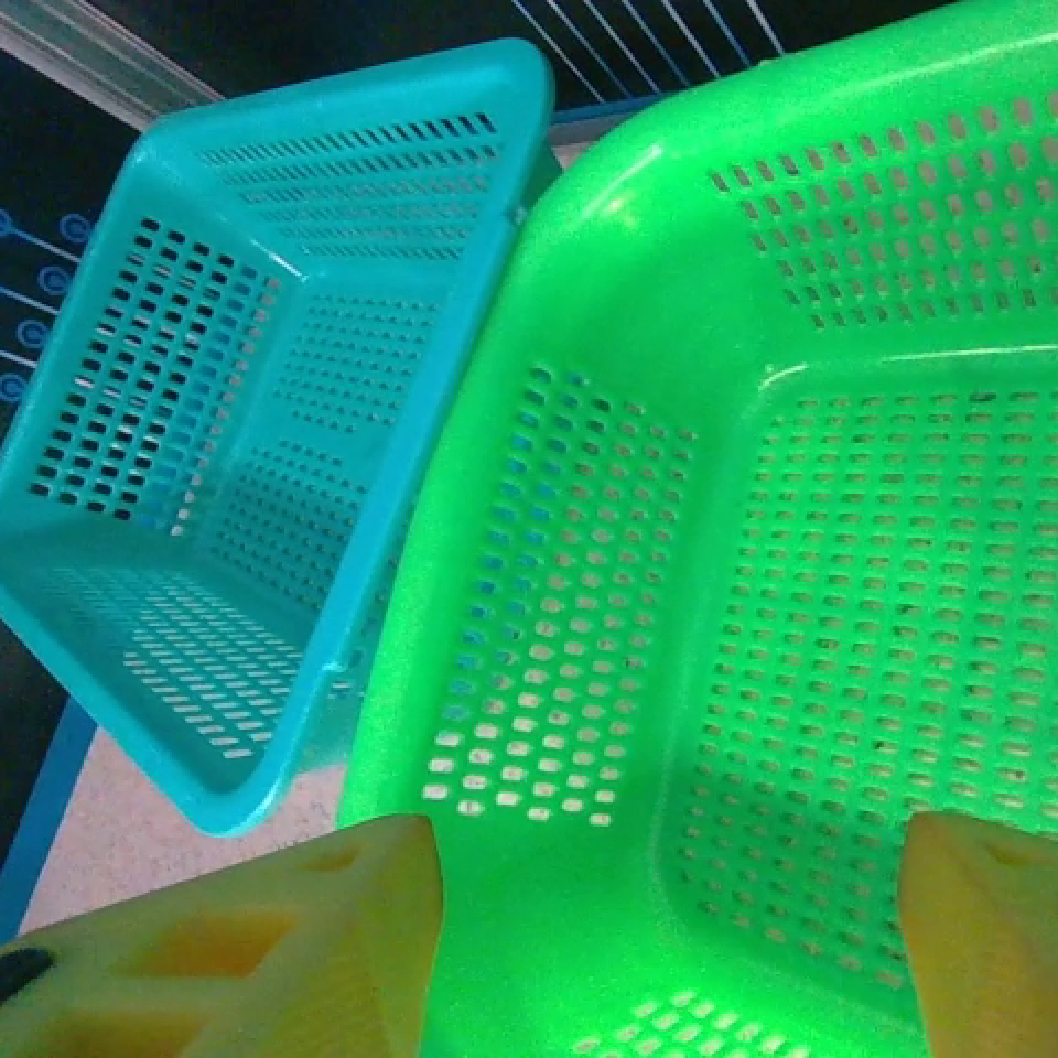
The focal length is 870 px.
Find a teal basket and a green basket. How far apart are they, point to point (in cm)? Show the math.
Teal basket: pixel (195, 512), depth: about 51.1 cm
Green basket: pixel (895, 468), depth: about 26.5 cm
Difference across the image: about 34.8 cm
Depth difference = 51.1 - 26.5 = 24.6 cm
Straight-line distance = sqrt(difference across the image^2 + depth difference^2) = sqrt(34.8^2 + 24.6^2) = 42.6 cm
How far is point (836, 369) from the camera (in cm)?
28.3
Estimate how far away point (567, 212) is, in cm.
24.2
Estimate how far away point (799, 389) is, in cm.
29.1
